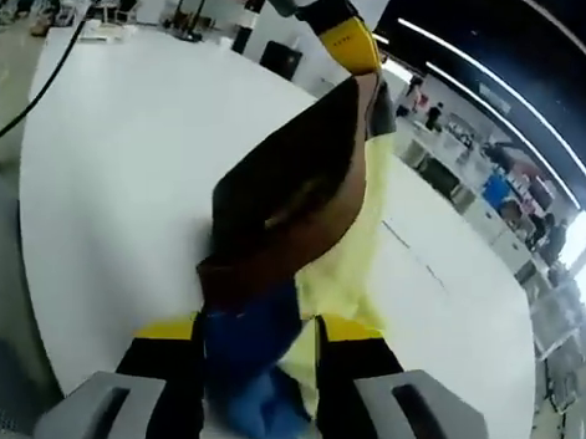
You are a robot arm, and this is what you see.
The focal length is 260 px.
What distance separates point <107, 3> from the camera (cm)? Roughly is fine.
279 cm
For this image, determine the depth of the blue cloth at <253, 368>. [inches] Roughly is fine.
7 in
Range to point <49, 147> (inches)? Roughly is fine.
10 in
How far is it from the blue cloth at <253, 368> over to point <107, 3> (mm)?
6081 mm
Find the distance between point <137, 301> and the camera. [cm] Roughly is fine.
20 cm
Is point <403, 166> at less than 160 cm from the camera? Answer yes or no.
yes
